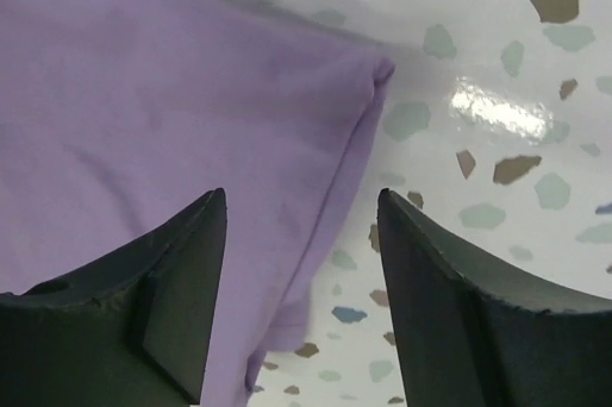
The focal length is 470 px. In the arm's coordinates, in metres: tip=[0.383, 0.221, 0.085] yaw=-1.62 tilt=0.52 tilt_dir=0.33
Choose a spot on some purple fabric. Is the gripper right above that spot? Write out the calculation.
Purple fabric: at (93, 93)
Spot straight below the gripper: (322, 152)
Gap right in the picture: about -0.097 m
Gap up in the picture: about 0.019 m
Picture right, in the arm's axes = (cos(yaw), sin(yaw)) = (cos(-1.62), sin(-1.62)) = (-0.049, -0.999)
Picture up, in the arm's axes = (-sin(yaw), cos(yaw)) = (0.999, -0.049)
Move = gap right * picture right + gap up * picture up = -0.097 * (-0.049, -0.999) + 0.019 * (0.999, -0.049) = (0.024, 0.096) m
Goal = tip + move = (0.383, 0.221) + (0.024, 0.096) = (0.407, 0.317) m
Length of the move = sqrt(0.024^2 + 0.096^2) = 0.099 m
Lined up (within 0.02 m)? 0.099 >= 0.02, so no
